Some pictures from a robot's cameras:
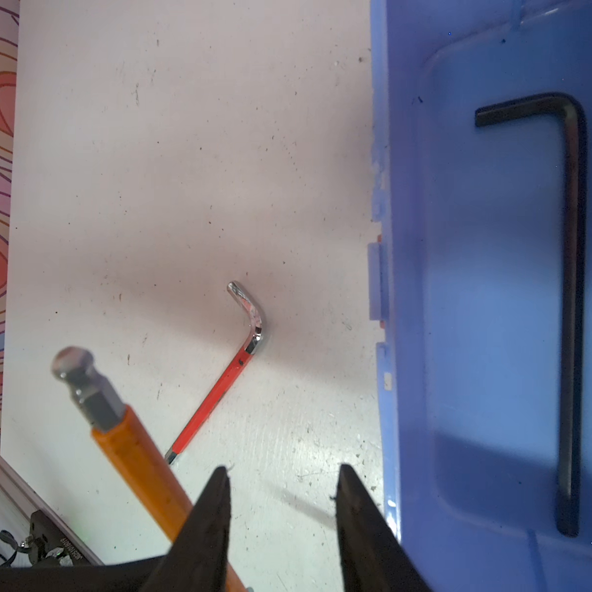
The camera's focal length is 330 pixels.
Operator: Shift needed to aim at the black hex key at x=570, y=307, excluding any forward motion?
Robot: Adjust 145 millimeters right and 10 millimeters up.
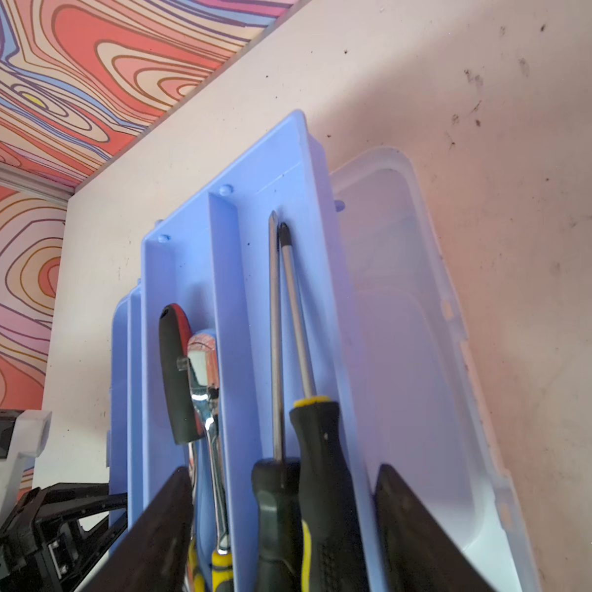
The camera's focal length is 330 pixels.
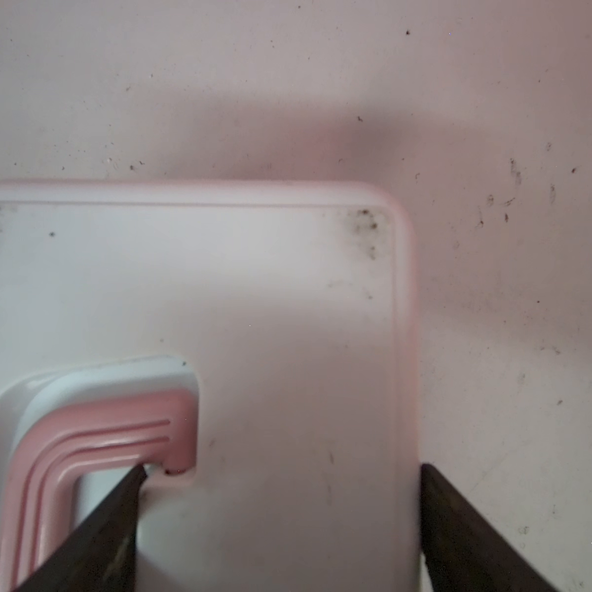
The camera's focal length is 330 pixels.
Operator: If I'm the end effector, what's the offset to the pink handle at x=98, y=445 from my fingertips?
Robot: Move the gripper 49 millimeters left, 10 millimeters up and 4 millimeters forward.
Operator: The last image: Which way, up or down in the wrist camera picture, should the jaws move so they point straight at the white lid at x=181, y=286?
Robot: Up, in its own frame.
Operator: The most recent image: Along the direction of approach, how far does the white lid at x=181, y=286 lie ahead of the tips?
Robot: The white lid at x=181, y=286: 20 millimeters.
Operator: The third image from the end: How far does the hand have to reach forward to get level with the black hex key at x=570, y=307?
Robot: About 78 millimeters.
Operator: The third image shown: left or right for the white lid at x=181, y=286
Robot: It's left for the white lid at x=181, y=286.
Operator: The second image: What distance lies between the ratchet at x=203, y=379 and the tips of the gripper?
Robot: 65 millimeters in a straight line.
